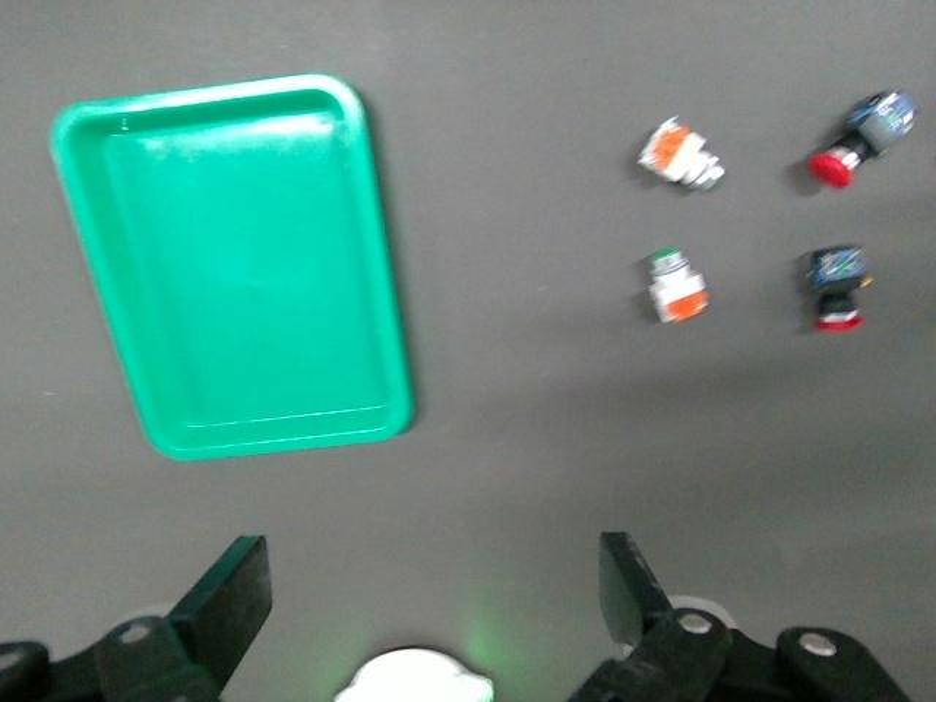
1. Would a small pan to the left move the green tray at <234, 265> closer to the edge of the picture?
no
2. If the left and right halves of the photo were swapped, would the green-tipped buttons at <676, 287> end up in the left half?
yes
